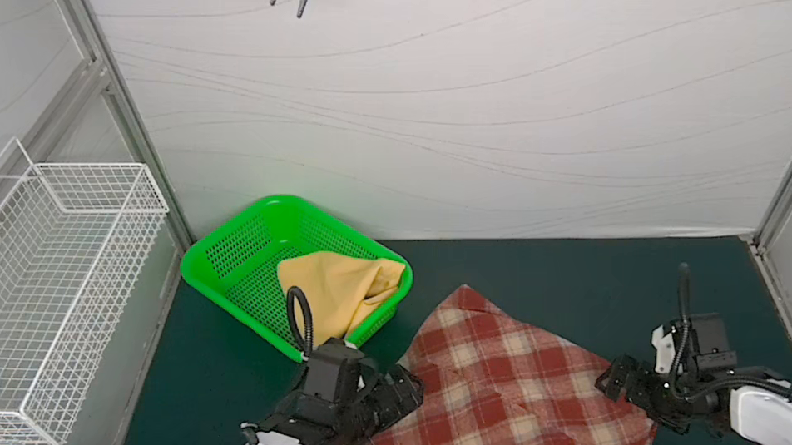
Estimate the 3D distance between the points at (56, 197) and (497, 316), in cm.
69.2
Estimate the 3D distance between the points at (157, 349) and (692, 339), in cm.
88.2
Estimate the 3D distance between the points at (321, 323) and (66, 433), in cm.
45.2
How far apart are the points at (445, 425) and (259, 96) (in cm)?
62.7
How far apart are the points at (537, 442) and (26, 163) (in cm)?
79.4
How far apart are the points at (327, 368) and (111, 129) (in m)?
0.64
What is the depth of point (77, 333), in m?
0.63
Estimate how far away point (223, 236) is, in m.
1.14
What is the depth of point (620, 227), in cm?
123.6
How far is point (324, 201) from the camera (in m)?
1.21
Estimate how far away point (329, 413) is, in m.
0.70
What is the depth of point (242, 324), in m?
1.00
